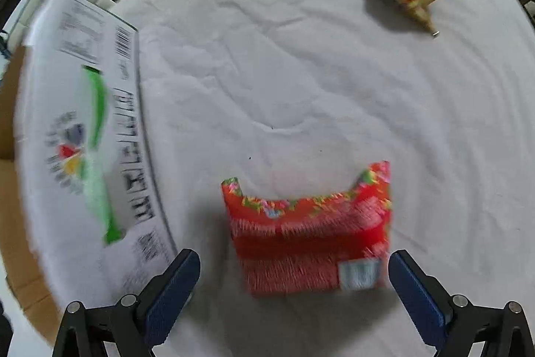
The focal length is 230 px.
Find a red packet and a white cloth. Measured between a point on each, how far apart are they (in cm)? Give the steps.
Red packet: pixel (310, 234), depth ≈ 12.0 cm
White cloth: pixel (296, 83), depth ≈ 13.7 cm
Difference across the image ≈ 9.3 cm
Depth difference = 13.7 - 12.0 = 1.7 cm
Distance = √(difference across the image² + depth difference²) = √(9.3² + 1.7²) = 9.5 cm
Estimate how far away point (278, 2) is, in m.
0.126
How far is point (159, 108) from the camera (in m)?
0.149
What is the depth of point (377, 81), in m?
0.131
